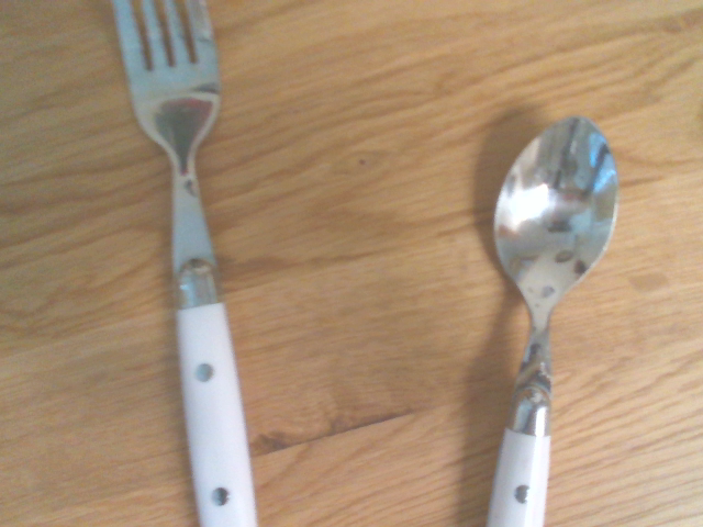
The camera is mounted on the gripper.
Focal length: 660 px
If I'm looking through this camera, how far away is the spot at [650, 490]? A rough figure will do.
Around 21 centimetres.

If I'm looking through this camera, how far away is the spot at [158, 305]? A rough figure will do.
Around 21 centimetres.

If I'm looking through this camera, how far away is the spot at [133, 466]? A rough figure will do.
Around 21 centimetres.

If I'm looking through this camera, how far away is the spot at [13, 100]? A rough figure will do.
Around 21 centimetres.

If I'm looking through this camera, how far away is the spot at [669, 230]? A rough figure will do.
Around 21 centimetres.

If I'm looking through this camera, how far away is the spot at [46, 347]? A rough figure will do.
Around 21 centimetres.

